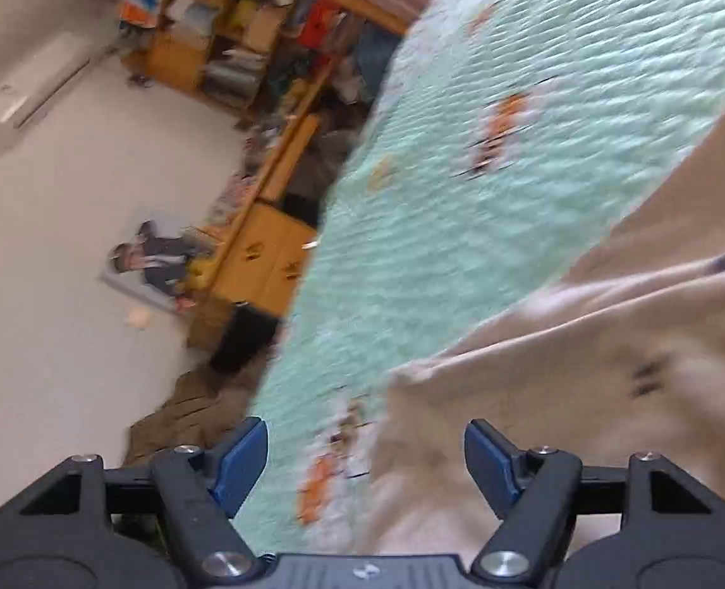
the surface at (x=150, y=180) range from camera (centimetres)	227.6
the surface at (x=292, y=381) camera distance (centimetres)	71.3
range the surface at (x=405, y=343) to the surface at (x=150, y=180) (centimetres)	230.2
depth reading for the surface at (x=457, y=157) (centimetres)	49.6
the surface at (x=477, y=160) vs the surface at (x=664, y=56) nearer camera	surface at (x=664, y=56)
